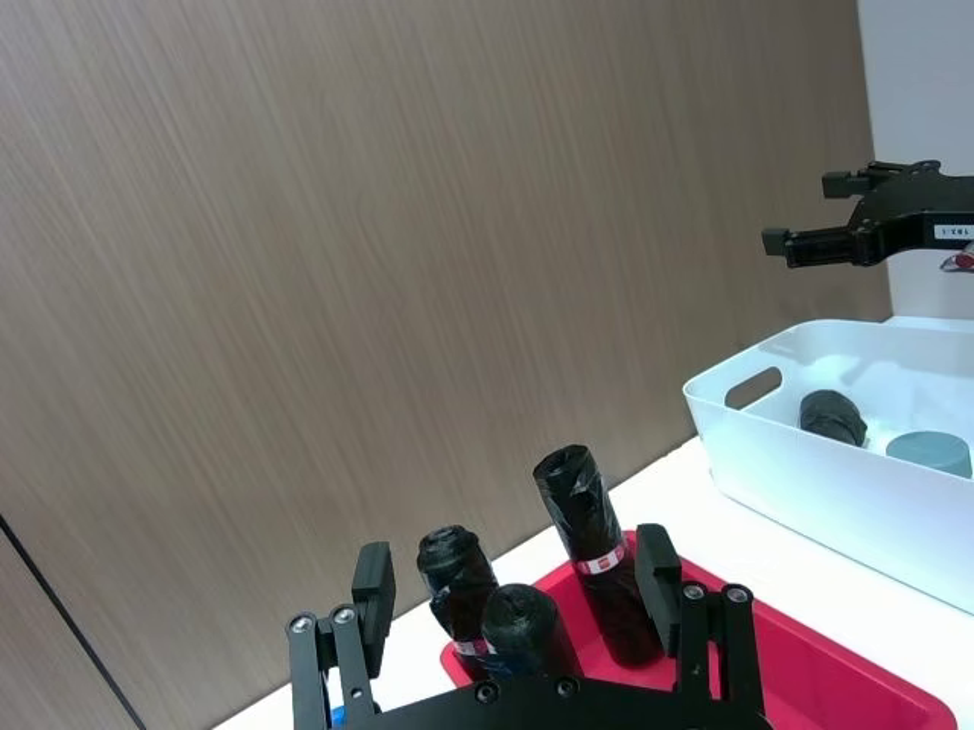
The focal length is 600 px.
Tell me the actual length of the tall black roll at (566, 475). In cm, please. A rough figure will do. 16 cm.
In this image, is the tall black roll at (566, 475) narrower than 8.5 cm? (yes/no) Yes.
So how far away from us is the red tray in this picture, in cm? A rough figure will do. 33 cm.
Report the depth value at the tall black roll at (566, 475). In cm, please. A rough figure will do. 39 cm.
